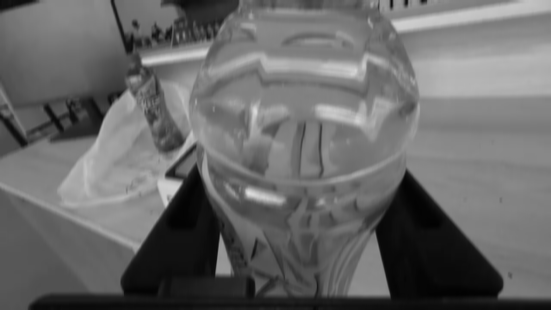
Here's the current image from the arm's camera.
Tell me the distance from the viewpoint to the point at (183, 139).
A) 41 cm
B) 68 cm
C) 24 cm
B
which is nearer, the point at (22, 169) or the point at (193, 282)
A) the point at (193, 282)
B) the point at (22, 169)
A
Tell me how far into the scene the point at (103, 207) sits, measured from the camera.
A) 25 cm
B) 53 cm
B
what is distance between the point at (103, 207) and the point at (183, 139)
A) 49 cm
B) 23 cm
B
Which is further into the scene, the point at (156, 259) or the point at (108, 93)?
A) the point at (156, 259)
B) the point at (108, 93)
B
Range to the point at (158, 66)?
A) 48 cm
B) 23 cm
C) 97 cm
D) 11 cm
C
